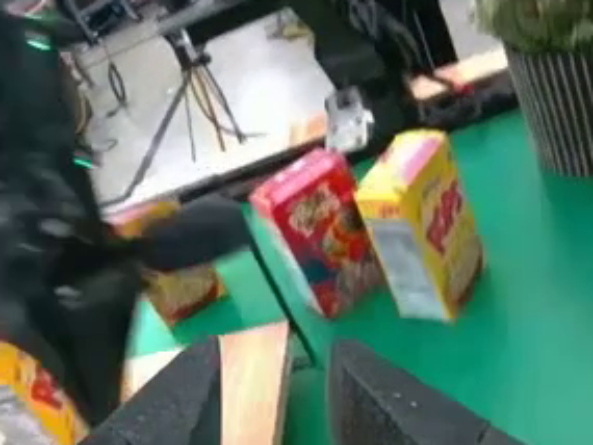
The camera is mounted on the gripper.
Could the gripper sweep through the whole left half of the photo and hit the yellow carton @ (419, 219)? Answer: no
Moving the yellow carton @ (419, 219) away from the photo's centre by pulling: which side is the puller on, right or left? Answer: right
